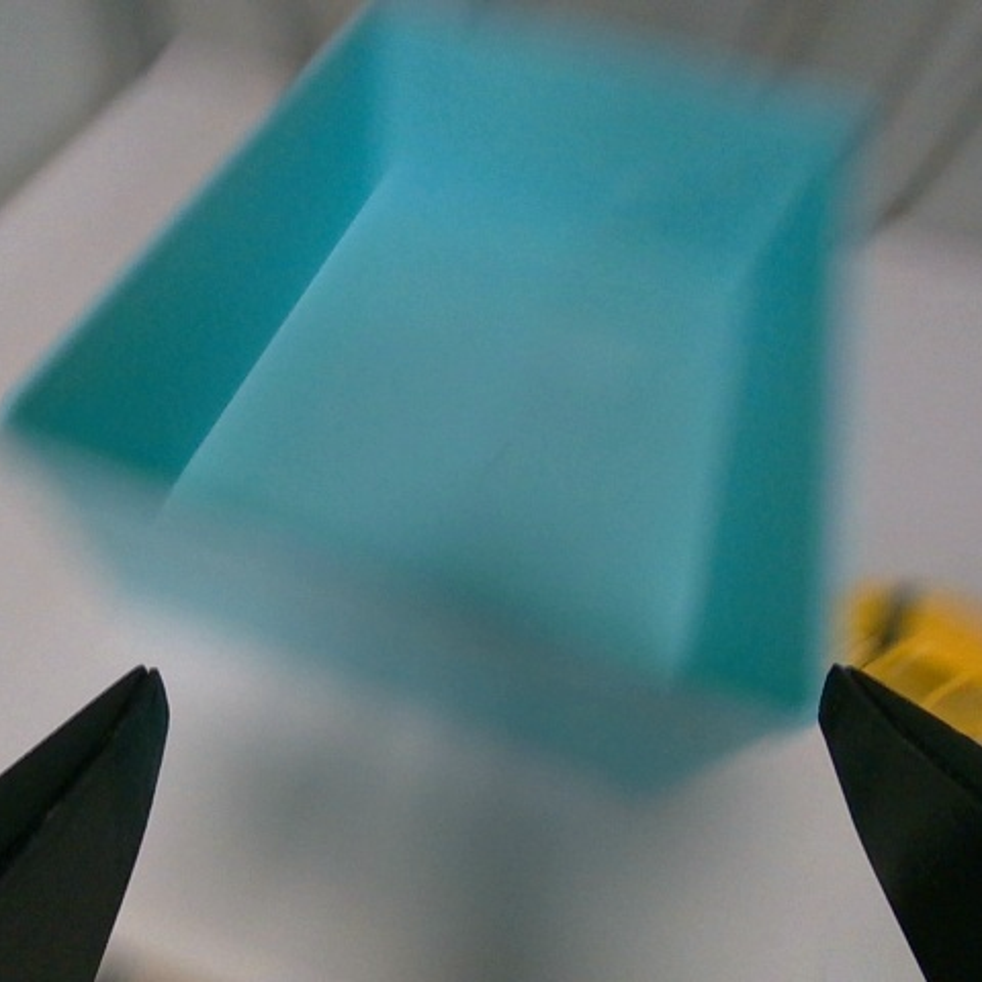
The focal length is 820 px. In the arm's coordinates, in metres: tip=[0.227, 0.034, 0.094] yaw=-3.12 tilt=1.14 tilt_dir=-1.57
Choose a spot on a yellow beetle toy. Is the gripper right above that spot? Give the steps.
Yellow beetle toy: pixel (946, 665)
Spot straight below the gripper: (393, 919)
Offset right in the picture ≈ 0.191 m
Offset up in the picture ≈ 0.079 m
Picture right, in the arm's axes = (cos(yaw), sin(yaw)) = (cos(-3.12), sin(-3.12)) = (-1.000, -0.022)
Picture up, in the arm's axes = (-sin(yaw), cos(yaw)) = (0.022, -1.000)
Move = offset right · picture right + offset up · picture up = 0.191 · (-1.000, -0.022) + 0.079 · (0.022, -1.000) = (-0.189, -0.083) m
Goal = tip + move = (0.227, 0.034) + (-0.189, -0.083) = (0.038, -0.049) m
Distance to move = √((-0.189)² + (-0.083)²) = 0.206 m
Lined up (within 0.02 m)? 0.206 ≥ 0.02, so no
